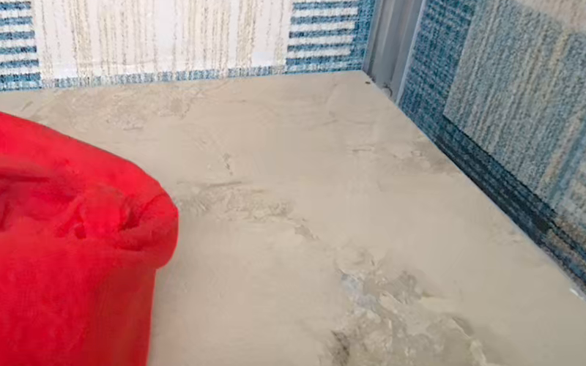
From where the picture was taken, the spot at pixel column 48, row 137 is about 23.9cm away.
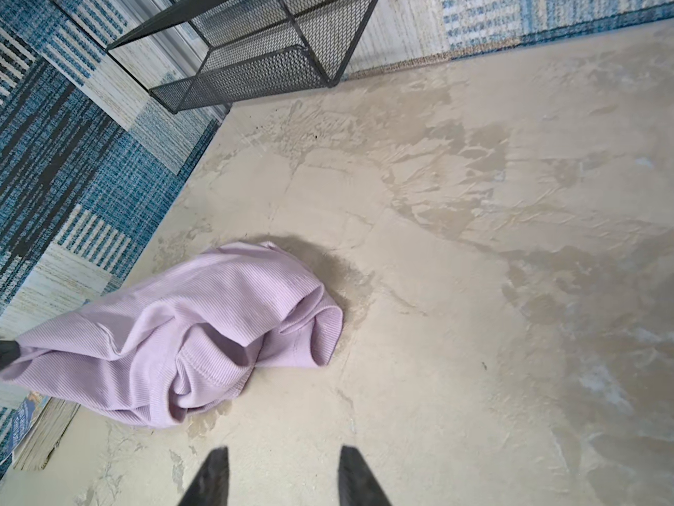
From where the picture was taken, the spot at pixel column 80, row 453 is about 36.8cm away.
